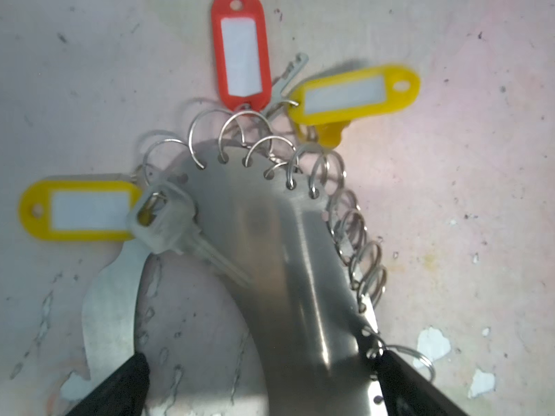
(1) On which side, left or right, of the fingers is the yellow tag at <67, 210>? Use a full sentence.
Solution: Aligning the TCP with the yellow tag at <67, 210> requires a shift to the left.
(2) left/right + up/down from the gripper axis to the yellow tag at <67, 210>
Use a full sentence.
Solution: It's 75 millimetres to the left and 52 millimetres up in the gripper's frame.
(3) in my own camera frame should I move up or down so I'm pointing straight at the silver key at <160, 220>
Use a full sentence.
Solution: The gripper, to aim squarely at the silver key at <160, 220>, must move in the image up.
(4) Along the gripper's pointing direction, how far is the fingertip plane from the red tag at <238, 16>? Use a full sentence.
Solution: Looking down the gripper's axis, the fingertips are behind the red tag at <238, 16> by 63 millimetres.
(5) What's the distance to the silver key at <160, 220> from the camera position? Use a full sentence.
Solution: Relative to the camera, the silver key at <160, 220> sits at a depth of 92 millimetres.
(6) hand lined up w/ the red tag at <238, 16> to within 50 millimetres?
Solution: Nope
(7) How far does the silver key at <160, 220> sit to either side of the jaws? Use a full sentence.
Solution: The TCP must translate sideways to align with the silver key at <160, 220>, by 39 millimetres to the left.
